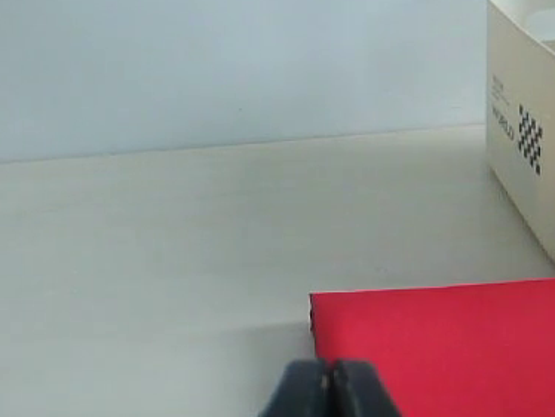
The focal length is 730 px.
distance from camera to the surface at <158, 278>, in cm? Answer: I'd say 49.8cm.
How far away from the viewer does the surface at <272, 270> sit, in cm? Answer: 49.5cm from the camera.
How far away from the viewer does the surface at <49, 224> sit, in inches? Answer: Looks like 22.5in.
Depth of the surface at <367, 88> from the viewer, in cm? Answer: Roughly 66.6cm from the viewpoint.
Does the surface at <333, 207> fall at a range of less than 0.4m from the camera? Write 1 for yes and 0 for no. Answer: 0
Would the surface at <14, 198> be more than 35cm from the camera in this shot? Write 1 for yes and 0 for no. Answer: 1
